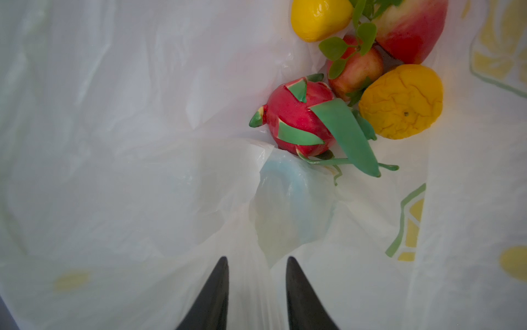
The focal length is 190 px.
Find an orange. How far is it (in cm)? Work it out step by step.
Position in the image: (399, 102)
Edges: (383, 75), (426, 128)
Apparent size = sqrt((426 - 383)^2 + (128 - 75)^2) = 68 px
True size: about 6.0 cm
Distance = focal length * true size / apparent size = 190 * 6.0 / 68 = 16.8 cm
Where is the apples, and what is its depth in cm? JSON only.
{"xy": [410, 31], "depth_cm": 16.5}
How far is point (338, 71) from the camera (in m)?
0.206
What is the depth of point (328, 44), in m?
0.205
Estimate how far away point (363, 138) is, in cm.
14.8
